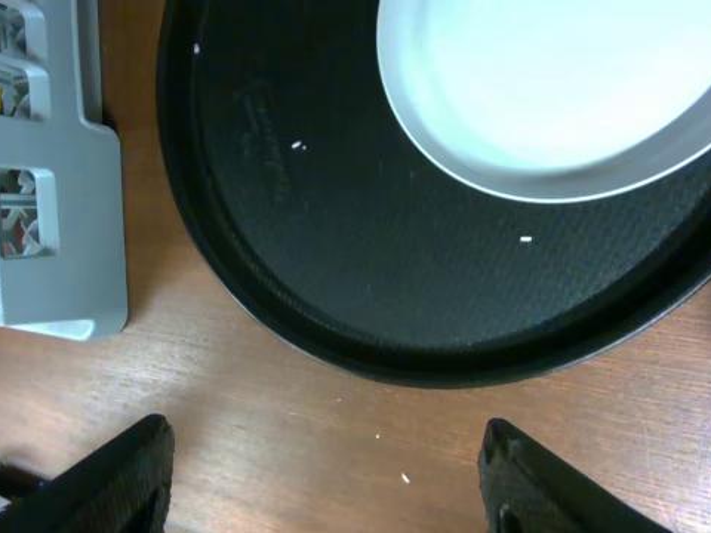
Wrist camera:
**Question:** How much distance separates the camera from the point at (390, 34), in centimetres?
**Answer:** 26.7 cm.

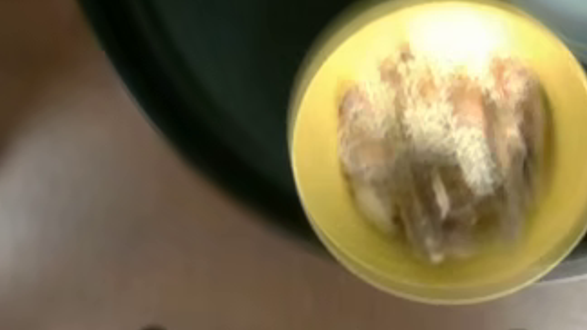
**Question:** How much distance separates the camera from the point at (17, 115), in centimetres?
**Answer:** 32.7 cm.

